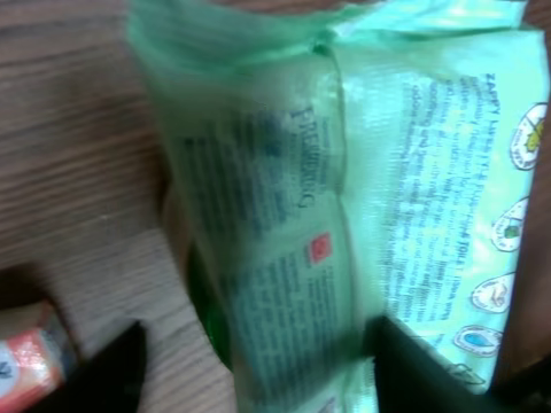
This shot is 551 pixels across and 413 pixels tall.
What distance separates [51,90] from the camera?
0.136m

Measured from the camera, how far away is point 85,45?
0.447ft

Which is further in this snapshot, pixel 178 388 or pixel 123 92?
pixel 178 388

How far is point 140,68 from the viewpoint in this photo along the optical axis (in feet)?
0.479

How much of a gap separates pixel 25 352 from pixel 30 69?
0.106 metres

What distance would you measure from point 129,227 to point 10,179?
49mm

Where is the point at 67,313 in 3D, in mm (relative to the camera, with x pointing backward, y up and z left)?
(-161, -48, 94)

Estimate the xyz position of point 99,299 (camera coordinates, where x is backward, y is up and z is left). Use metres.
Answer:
(-0.165, -0.043, 0.081)

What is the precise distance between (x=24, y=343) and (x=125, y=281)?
0.151ft

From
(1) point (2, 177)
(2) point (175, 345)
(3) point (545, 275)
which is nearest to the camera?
(1) point (2, 177)

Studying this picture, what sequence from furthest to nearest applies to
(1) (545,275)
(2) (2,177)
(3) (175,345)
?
1. (1) (545,275)
2. (3) (175,345)
3. (2) (2,177)

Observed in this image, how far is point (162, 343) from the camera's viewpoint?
7.25 inches

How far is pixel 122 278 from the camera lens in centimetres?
16.7

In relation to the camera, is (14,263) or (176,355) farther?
(176,355)

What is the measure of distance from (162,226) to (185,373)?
0.084m

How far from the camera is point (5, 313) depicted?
5.53 inches

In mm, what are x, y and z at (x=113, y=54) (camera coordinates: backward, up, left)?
(-141, 59, 63)

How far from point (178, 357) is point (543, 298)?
0.952ft

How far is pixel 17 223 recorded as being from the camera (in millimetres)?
143

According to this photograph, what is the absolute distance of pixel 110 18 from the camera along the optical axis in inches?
5.40

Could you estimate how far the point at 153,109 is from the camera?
0.152 metres

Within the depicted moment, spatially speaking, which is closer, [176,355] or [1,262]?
[1,262]

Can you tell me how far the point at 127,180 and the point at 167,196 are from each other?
0.018 metres
